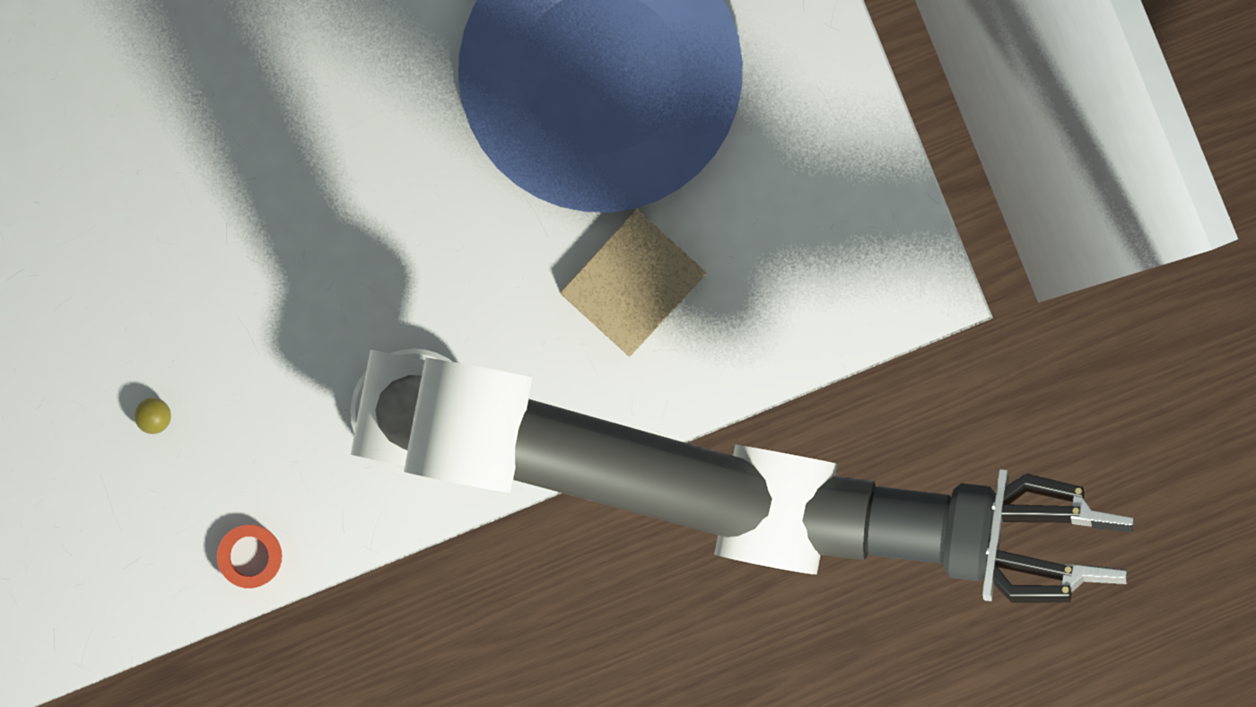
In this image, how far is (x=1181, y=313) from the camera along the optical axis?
462.4 centimetres

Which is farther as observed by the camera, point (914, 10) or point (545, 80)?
point (914, 10)

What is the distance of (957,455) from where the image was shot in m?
4.621

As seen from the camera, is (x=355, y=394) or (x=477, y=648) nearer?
(x=355, y=394)

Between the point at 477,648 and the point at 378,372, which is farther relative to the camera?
the point at 477,648

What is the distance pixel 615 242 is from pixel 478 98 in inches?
6.30

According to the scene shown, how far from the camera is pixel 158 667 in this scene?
4616 mm

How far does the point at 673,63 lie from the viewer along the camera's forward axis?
368.4cm

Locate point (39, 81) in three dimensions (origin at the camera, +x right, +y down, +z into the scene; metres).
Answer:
(-0.472, -0.218, 3.686)

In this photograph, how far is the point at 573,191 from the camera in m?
3.671

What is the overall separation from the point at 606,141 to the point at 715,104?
92mm

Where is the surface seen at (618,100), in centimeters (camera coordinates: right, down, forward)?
(-0.8, -20.3, 368.3)

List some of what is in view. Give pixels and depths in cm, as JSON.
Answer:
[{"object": "plate", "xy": [600, 94], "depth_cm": 368.3}, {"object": "box", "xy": [632, 283], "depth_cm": 365.7}]

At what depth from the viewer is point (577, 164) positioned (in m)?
3.678

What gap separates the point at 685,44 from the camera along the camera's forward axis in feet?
12.078

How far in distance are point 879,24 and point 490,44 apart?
3.358ft

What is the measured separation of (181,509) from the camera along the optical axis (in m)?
3.681

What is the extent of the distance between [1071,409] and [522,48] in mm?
1119
